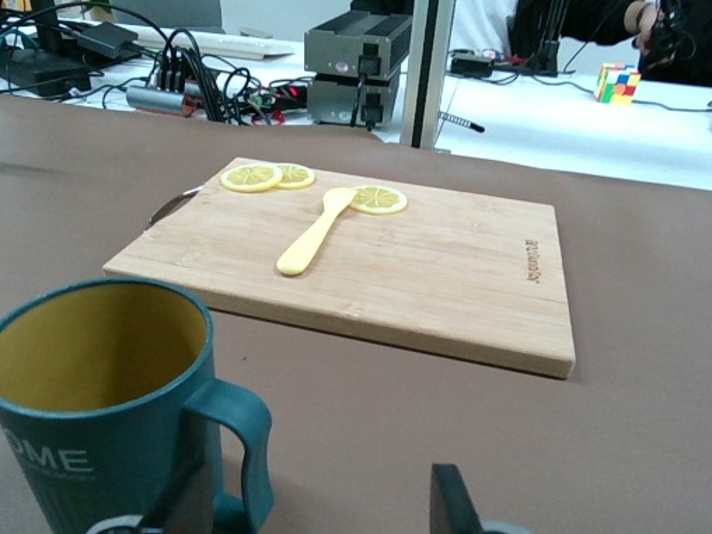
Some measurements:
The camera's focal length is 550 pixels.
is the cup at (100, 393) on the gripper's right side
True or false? false
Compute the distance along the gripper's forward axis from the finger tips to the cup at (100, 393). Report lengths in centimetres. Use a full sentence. The forward distance from the fingertips along the approach axis to the cup at (100, 393) is 9.5 cm.
